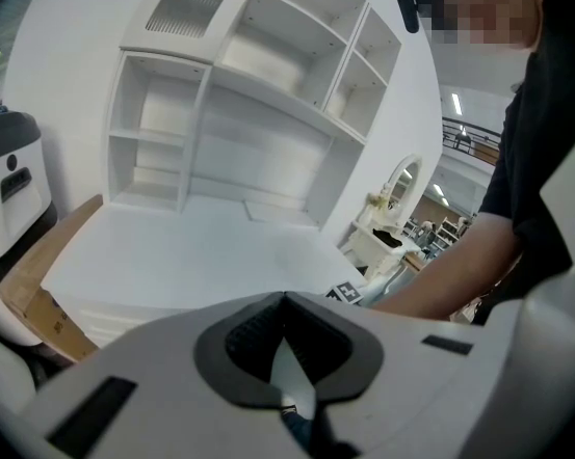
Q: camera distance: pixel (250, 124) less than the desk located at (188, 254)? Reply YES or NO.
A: NO
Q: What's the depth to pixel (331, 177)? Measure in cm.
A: Roughly 81.5 cm
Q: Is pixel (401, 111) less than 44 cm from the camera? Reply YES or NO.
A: NO
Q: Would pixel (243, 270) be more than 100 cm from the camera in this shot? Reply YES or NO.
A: NO
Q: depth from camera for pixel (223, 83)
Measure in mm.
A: Roughly 425 mm
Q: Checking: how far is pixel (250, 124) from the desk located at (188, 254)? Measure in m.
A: Roughly 0.599 m
